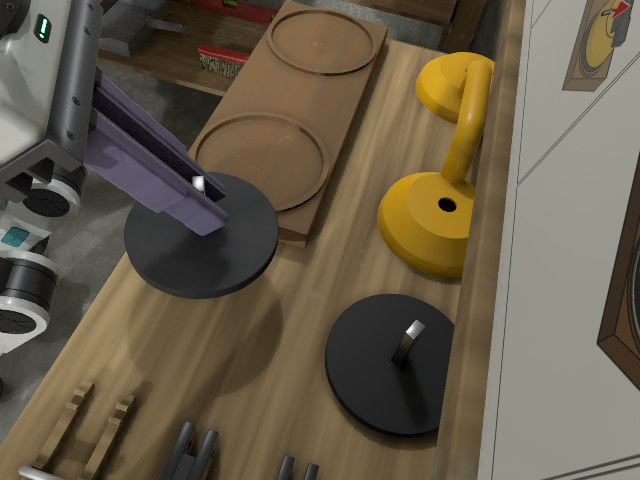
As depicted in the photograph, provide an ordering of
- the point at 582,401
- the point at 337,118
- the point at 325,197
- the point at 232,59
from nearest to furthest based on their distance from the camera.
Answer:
1. the point at 582,401
2. the point at 325,197
3. the point at 337,118
4. the point at 232,59

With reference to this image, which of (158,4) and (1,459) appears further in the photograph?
(158,4)

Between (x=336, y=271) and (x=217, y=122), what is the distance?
192 millimetres

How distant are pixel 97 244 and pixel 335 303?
116.2cm

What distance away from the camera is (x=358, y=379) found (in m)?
0.39

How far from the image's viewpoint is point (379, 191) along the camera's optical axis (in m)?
0.52

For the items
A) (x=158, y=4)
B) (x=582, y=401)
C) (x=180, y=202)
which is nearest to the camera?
(x=582, y=401)

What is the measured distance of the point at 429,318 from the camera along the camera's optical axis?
1.413 ft

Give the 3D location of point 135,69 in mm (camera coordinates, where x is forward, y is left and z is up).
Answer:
(1510, 528, 488)

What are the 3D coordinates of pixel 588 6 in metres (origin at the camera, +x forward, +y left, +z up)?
(0.181, -0.092, 0.080)

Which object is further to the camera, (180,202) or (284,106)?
(284,106)

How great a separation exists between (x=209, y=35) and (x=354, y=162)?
1278 mm

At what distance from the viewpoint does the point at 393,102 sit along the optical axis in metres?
0.60

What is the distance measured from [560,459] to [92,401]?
35.1cm

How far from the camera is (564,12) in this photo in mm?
202

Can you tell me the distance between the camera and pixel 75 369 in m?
0.39

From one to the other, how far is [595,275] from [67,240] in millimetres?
1506

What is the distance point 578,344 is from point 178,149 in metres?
0.29

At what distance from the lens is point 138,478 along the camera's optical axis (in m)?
0.35

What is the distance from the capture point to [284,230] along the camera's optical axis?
45.7 cm

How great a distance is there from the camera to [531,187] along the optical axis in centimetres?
16.6

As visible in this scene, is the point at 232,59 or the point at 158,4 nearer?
the point at 232,59

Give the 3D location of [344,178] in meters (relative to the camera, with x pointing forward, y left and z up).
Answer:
(0.526, -0.024, 0.061)
